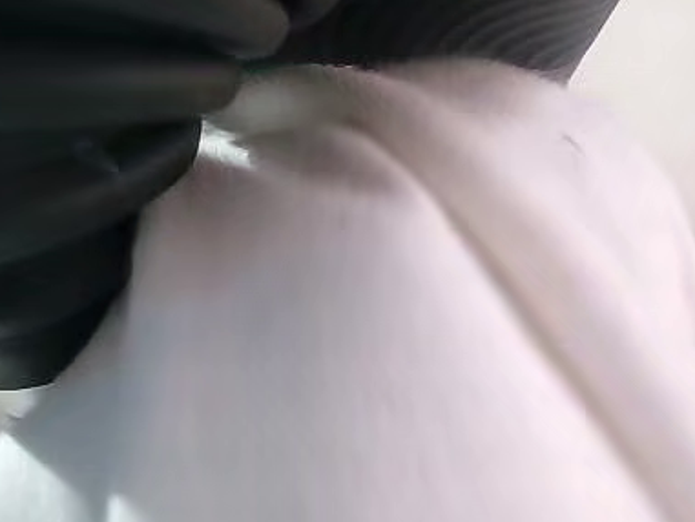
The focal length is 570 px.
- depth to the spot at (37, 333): 3.1 inches
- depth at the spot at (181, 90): 2.5 inches
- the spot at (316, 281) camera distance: 3.2 inches
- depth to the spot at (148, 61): 2.4 inches
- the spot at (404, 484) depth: 2.8 inches
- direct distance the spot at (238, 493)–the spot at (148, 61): 2.0 inches
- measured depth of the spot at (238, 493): 2.7 inches
